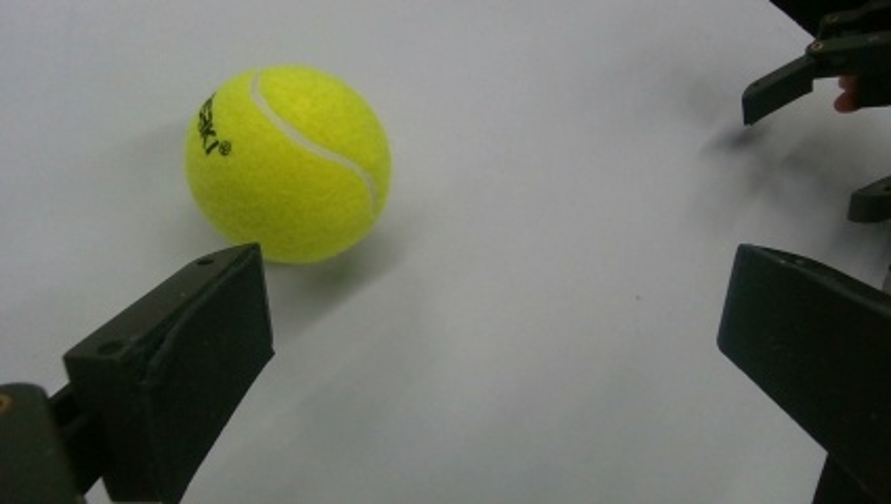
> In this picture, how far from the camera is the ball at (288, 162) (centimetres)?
around 12.7 cm
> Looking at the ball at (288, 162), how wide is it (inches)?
around 2.4 in
